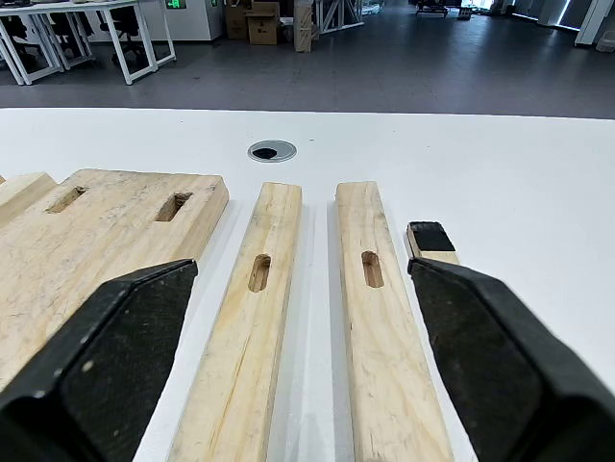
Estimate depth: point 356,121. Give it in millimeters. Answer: The depth is 413 millimeters.
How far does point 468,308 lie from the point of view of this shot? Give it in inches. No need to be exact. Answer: Somewhere near 3 inches.
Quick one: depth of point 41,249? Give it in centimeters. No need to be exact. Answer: Its depth is about 19 centimeters.
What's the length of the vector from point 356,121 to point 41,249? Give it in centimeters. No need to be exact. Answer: I get 38 centimeters.
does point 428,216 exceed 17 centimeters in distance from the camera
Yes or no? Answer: Yes
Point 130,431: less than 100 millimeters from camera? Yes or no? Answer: Yes
